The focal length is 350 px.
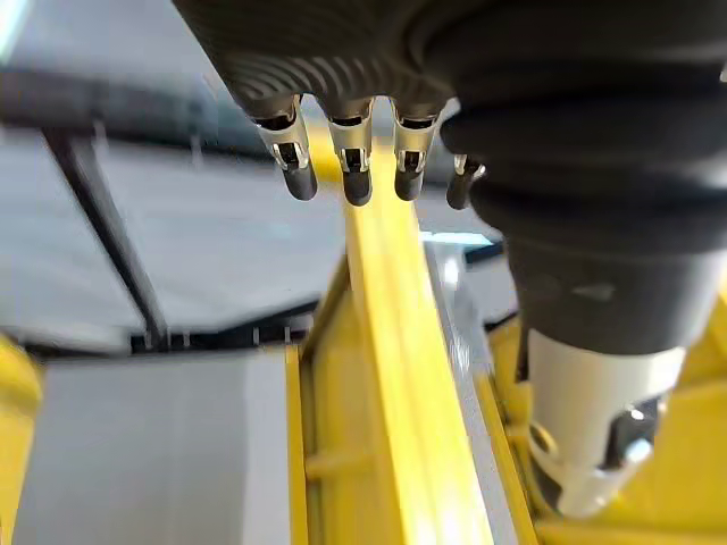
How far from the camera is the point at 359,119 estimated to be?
5.12 inches

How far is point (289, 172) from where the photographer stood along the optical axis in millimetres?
149

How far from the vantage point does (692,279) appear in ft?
0.171

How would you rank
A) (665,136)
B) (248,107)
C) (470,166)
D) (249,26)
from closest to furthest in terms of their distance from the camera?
(665,136) < (249,26) < (248,107) < (470,166)

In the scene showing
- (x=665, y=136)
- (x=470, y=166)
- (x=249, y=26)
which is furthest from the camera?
(x=470, y=166)

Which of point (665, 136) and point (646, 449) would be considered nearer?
point (665, 136)

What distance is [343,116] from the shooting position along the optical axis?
117mm

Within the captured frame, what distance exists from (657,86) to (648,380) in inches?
1.83

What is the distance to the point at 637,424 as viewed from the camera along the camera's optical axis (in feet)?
0.220

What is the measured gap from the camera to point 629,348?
0.060m

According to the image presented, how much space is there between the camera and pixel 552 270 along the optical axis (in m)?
0.061

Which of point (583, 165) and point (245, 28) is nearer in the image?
point (583, 165)

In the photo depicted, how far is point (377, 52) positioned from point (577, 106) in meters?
0.041

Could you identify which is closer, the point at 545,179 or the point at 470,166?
the point at 545,179

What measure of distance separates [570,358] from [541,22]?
0.053m

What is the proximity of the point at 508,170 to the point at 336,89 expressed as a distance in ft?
0.164

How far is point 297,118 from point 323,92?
3.4cm

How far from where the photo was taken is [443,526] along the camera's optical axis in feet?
0.435

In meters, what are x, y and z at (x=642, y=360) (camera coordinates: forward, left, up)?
(0.061, -0.046, -0.011)

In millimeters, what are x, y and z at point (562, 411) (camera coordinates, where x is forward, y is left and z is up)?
(71, -38, -24)

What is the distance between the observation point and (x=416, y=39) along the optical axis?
6.4 cm

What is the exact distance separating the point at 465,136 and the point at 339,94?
0.041 m

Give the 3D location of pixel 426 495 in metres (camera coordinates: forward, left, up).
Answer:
(0.135, -0.021, -0.077)
